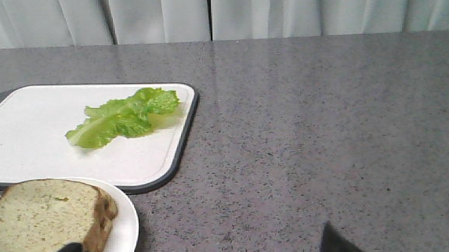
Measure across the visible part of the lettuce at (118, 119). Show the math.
True size ≈ 15.0 cm
Endpoints: (65, 137), (178, 100)
Size in pixels = sqrt((178 - 65)^2 + (137 - 100)^2) = 119 px
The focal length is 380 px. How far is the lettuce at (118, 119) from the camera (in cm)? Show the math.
Depth = focal length * true size / size in pixels = 380 * 15.0 / 119 = 47.9 cm
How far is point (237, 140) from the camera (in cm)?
47.4
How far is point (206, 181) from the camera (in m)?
0.42
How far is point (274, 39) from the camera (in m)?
0.72
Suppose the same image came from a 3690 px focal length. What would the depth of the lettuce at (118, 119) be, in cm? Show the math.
Depth = focal length * true size / size in pixels = 3690 * 15.0 / 119 = 465.1 cm
